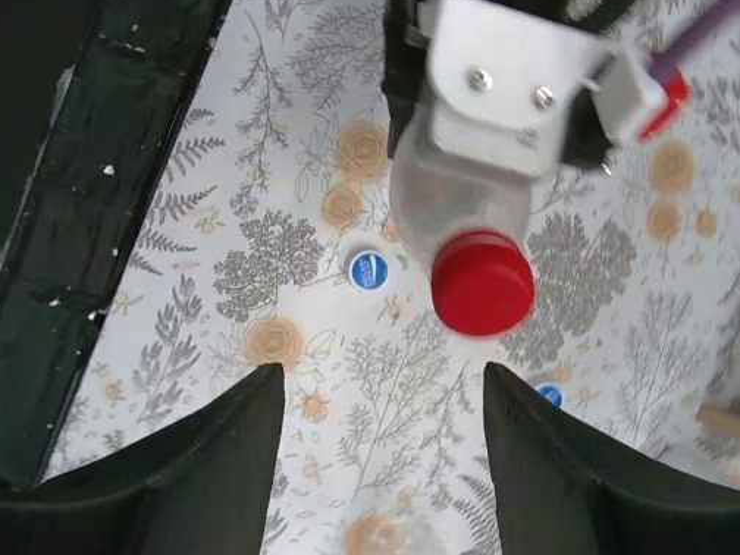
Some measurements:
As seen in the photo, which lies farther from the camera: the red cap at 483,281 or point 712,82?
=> point 712,82
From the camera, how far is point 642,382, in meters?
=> roughly 0.453 meters
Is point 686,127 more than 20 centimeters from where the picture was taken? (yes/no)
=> yes
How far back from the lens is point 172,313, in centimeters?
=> roughly 39.0 centimeters
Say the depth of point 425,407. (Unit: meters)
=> roughly 0.426 meters
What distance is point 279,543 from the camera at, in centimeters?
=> roughly 41.9 centimeters
